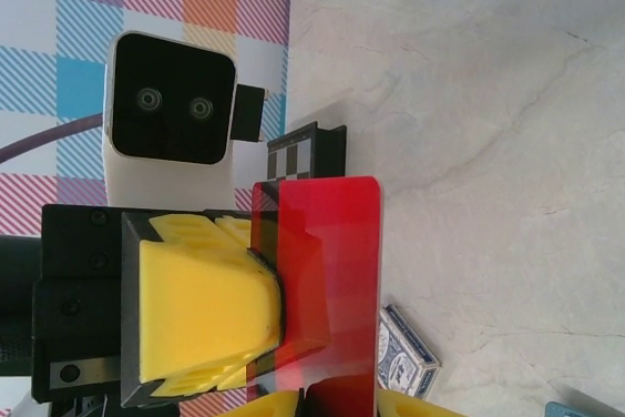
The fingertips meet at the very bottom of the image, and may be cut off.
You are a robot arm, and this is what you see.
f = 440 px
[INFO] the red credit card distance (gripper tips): 4.0 cm.
